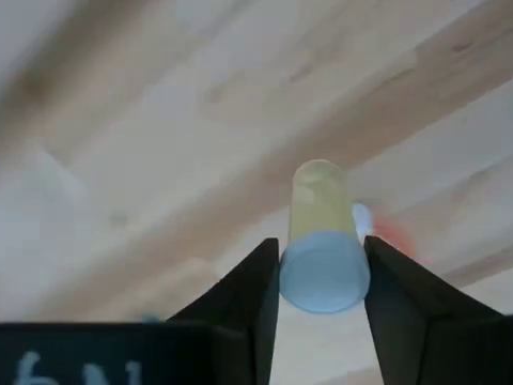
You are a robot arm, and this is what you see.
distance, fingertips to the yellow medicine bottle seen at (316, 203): 0.017 m
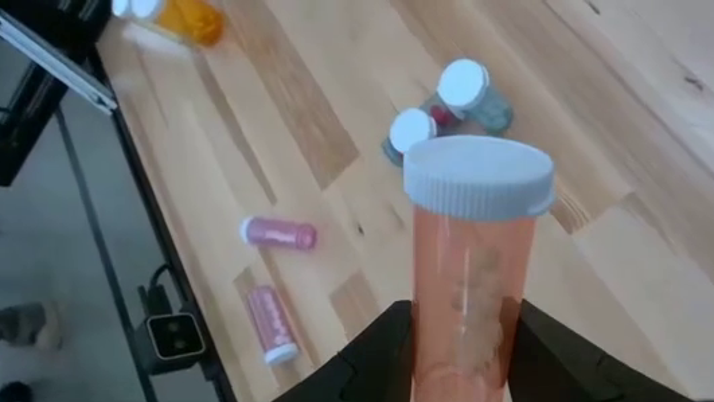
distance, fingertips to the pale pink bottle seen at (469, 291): 0.030 m
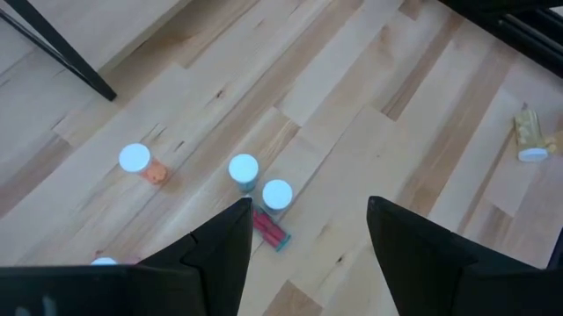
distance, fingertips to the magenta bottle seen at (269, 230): 0.191 m
